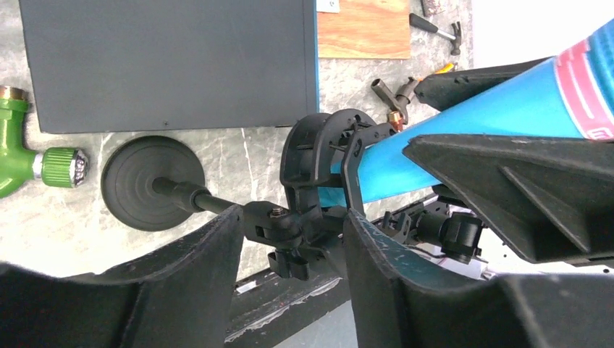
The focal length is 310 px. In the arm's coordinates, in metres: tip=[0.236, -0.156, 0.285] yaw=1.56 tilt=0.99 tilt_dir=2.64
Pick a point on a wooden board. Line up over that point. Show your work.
Wooden board: at (363, 32)
Going straight down, the gripper lands at: (169, 177)
Error right in the image ≈ 0.298 m
Error up in the image ≈ 0.229 m
Image right, in the arm's axes = (cos(yaw), sin(yaw)) = (cos(1.56), sin(1.56)) = (0.011, 1.000)
Image up, in the arm's axes = (-sin(yaw), cos(yaw)) = (-1.000, 0.011)
Move = error right × image right + error up × image up = 0.298 × (0.011, 1.000) + 0.229 × (-1.000, 0.011) = (-0.226, 0.301) m
Target = tip + move = (0.236, -0.156) + (-0.226, 0.301) = (0.010, 0.145) m
Length of the move = √((-0.226)² + 0.301²) = 0.376 m
Lined up before the move (within 0.02 m)? 0.376 ≥ 0.02, so no
